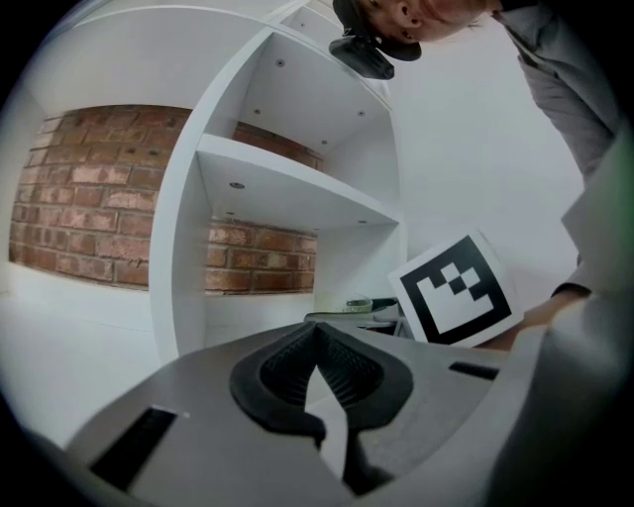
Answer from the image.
Q1. Depth estimate for pixel (360, 181), please.
A1. about 29.1 cm

Q2. What's the range from the camera to pixel (325, 134)?
A2. about 30.7 cm

Q3. Is the white shelf near (288, 182) more distant from the camera than 30 cm? (yes/no)
A3. no

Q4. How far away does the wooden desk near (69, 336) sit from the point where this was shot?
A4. not in view

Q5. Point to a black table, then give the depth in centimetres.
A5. not visible

